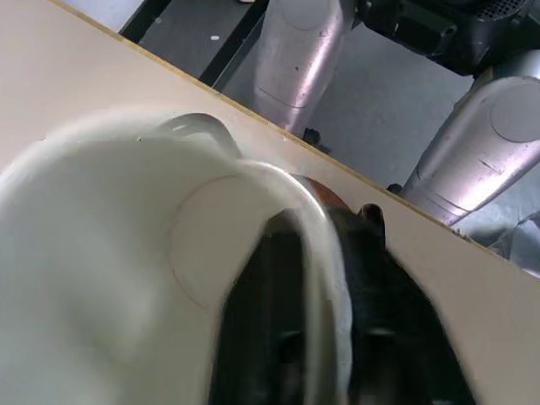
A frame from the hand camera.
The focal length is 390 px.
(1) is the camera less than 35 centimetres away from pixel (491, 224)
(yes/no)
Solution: no
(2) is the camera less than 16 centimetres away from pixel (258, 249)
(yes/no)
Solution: yes
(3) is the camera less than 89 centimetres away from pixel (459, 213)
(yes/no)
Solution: yes
